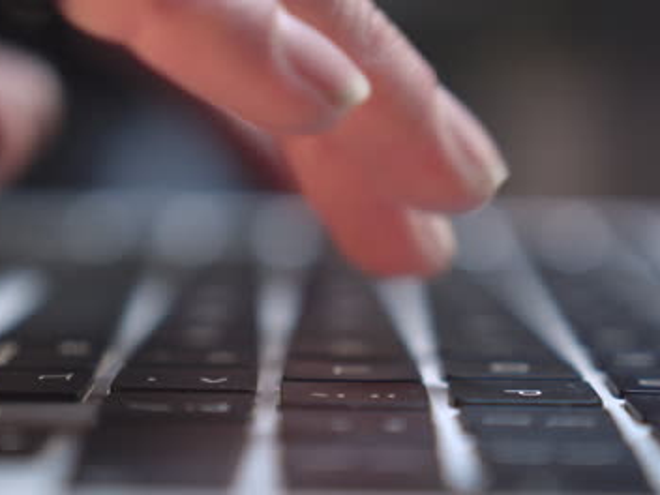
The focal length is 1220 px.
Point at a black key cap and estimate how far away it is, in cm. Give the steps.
Location: (162, 456)
Opposite edges: (79, 460), (240, 452)
Apparent size = √((240 - 79)² + (460 - 452)²) = 161 px
Actual size ≈ 1.5 cm
Distance from the camera = focal length · actual size / apparent size = 1220 · 1.5 / 161 = 11.4 cm
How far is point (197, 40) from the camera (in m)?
0.12
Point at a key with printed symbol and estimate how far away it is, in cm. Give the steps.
Location: (537, 422)
Opposite edges: (460, 419), (614, 424)
Apparent size = √((614 - 460)² + (424 - 419)²) = 154 px
Actual size ≈ 1.5 cm
Distance from the camera = focal length · actual size / apparent size = 1220 · 1.5 / 154 = 11.9 cm
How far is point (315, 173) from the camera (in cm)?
14.4
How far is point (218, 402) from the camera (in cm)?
12.3
